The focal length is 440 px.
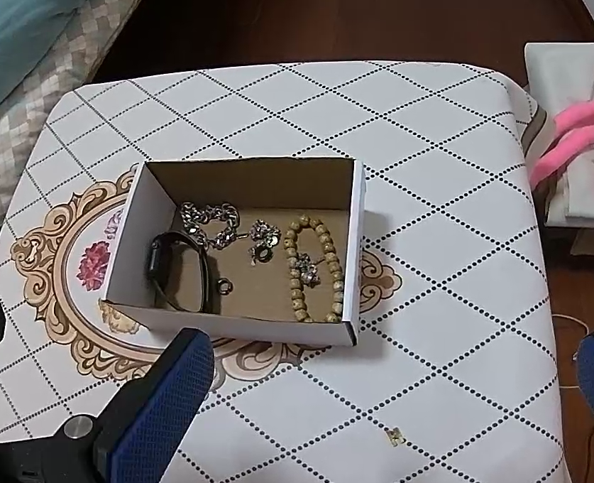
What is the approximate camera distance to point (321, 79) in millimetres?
434

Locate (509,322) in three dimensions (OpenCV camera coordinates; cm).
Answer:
(15.6, 6.3, 29.6)

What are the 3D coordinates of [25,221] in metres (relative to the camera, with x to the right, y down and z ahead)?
(-0.314, -0.015, 0.430)

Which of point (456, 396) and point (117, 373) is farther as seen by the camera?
point (117, 373)

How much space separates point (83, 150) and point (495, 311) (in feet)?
1.486

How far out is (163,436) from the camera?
3.42 inches

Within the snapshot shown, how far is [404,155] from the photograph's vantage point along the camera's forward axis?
37.8cm

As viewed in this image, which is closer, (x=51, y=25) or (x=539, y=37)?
(x=51, y=25)

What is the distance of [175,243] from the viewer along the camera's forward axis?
37.8 cm

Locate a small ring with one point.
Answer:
(226, 288)

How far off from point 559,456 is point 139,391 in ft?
0.972

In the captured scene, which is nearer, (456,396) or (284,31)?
(456,396)

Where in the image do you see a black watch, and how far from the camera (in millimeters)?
(178, 269), 367 millimeters

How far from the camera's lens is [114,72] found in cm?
119.9

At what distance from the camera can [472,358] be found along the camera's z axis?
0.293 m

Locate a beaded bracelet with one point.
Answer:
(320,269)

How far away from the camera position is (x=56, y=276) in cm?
39.1

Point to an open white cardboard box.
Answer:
(351, 221)

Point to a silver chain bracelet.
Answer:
(210, 217)

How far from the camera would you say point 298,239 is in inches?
14.11

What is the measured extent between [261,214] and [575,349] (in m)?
0.627

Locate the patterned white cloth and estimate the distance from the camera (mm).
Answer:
(433,294), 319 mm

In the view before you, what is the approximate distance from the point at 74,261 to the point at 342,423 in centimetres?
29.0
